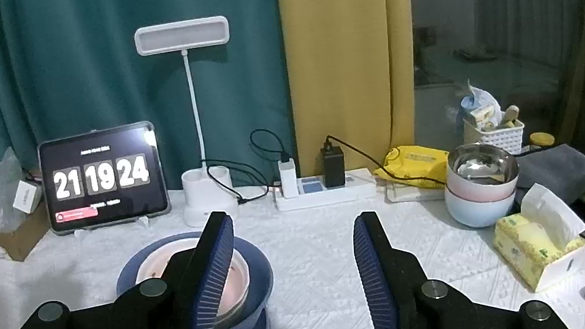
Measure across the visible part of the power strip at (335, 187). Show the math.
Physical size ≈ 18.7 cm
Edges: (274, 198), (375, 181)
Apparent size = √((375 − 274)² + (198 − 181)²) = 102 px
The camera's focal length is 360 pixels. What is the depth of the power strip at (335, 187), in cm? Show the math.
Depth = focal length × physical size ÷ apparent size = 360 × 18.7 ÷ 102 = 66.0 cm
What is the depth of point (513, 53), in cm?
101.4
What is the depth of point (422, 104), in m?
0.90
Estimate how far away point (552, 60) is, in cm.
106.1
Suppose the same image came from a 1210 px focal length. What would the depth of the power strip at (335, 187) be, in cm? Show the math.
Depth = focal length × physical size ÷ apparent size = 1210 × 18.7 ÷ 102 = 221.8 cm
